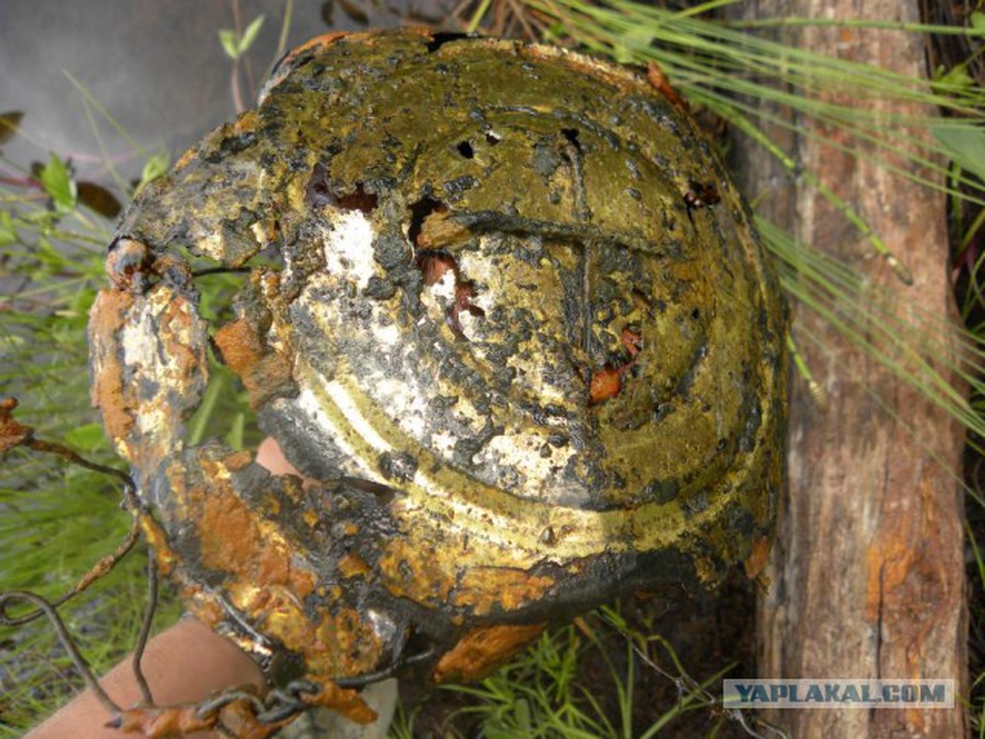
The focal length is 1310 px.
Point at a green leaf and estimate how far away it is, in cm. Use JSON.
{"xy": [59, 185], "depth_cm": 73.2}
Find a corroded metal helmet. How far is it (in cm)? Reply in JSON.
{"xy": [448, 356], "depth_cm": 51.2}
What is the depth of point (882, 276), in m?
0.694
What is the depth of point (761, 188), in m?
0.751
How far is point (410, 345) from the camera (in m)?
0.511
